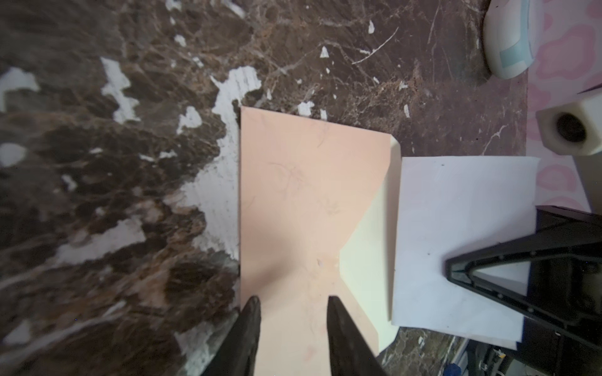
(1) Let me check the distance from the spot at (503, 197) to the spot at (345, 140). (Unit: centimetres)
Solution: Approximately 11.1 centimetres
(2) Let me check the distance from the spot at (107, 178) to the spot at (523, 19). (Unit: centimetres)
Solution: Approximately 40.2 centimetres
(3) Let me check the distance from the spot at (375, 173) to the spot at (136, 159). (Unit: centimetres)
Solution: Approximately 14.3 centimetres
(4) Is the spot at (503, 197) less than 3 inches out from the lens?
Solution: No
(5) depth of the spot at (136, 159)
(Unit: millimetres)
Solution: Approximately 78 millimetres
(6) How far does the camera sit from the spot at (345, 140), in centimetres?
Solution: Approximately 13.8 centimetres
